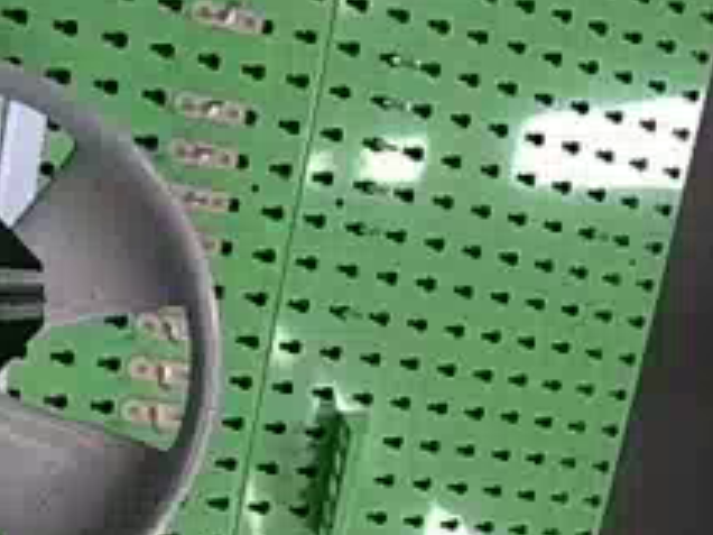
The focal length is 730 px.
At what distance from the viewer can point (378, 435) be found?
0.891 metres

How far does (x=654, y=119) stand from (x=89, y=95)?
68.3cm

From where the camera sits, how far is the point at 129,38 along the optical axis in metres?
0.768

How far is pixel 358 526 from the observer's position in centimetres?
89.7

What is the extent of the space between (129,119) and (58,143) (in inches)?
3.07

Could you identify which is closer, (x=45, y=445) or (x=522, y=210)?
(x=45, y=445)

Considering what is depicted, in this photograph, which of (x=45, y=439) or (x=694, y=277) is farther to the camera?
(x=694, y=277)

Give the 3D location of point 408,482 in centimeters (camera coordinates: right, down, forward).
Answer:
(6.5, 27.1, 90.8)

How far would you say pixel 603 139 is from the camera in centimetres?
92.3

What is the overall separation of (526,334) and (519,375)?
0.174ft

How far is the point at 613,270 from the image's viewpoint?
3.110 feet

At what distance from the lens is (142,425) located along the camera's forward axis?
815 mm

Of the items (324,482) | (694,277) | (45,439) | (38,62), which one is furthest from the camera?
(694,277)

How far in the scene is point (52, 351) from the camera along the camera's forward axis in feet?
2.567

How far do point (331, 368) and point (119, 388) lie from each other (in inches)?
9.64

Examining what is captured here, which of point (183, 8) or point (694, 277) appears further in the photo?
point (694, 277)

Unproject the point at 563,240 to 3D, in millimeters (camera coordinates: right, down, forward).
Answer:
(260, -33, 925)

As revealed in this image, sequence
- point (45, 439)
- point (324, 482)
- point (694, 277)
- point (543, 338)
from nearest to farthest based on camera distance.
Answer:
point (45, 439) → point (324, 482) → point (543, 338) → point (694, 277)

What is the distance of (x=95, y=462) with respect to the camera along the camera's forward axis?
36.3 centimetres

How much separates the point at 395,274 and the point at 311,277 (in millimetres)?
105

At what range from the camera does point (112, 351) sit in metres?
0.798

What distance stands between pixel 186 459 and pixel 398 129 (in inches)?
22.56

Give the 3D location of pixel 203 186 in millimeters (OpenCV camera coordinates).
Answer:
(-170, -89, 805)
